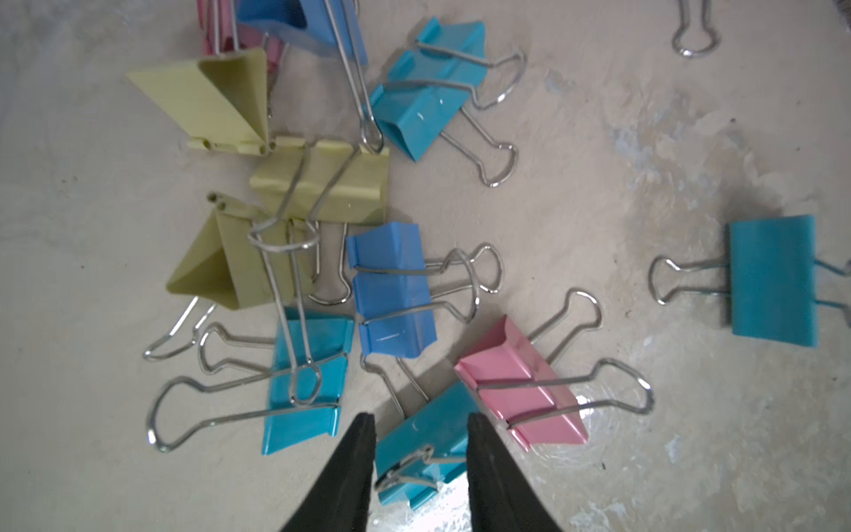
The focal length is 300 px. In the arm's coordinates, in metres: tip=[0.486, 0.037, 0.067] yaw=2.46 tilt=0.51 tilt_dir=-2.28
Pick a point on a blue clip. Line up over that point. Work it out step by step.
Blue clip: at (294, 427)
Where the gripper would land: (421, 378)
Offset right in the picture: about -0.054 m
Offset up in the picture: about -0.013 m
Picture right, in the arm's axes = (cos(yaw), sin(yaw)) = (cos(2.46), sin(2.46)) = (-0.777, 0.630)
Picture up, in the arm's axes = (-sin(yaw), cos(yaw)) = (-0.630, -0.777)
Move = offset right * picture right + offset up * picture up = -0.054 * (-0.777, 0.630) + (-0.013) * (-0.630, -0.777) = (0.050, -0.024) m
New position = tip + move = (0.486, 0.037) + (0.050, -0.024) = (0.536, 0.013) m
Length of the move = sqrt(0.050^2 + (-0.024)^2) = 0.055 m
Lined up already (within 0.02 m)? 0.055 >= 0.02, so no
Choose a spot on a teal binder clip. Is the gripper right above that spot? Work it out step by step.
Teal binder clip: at (772, 264)
Where the gripper would land: (421, 378)
Offset right in the picture: about 0.154 m
Offset up in the picture: about 0.052 m
Picture right, in the arm's axes = (cos(yaw), sin(yaw)) = (cos(2.46), sin(2.46)) = (-0.777, 0.630)
Picture up, in the arm's axes = (-sin(yaw), cos(yaw)) = (-0.630, -0.777)
Move = offset right * picture right + offset up * picture up = 0.154 * (-0.777, 0.630) + 0.052 * (-0.630, -0.777) = (-0.152, 0.057) m
New position = tip + move = (0.486, 0.037) + (-0.152, 0.057) = (0.334, 0.094) m
Length of the move = sqrt((-0.152)^2 + 0.057^2) = 0.162 m
Lined up (within 0.02 m)? 0.162 >= 0.02, so no
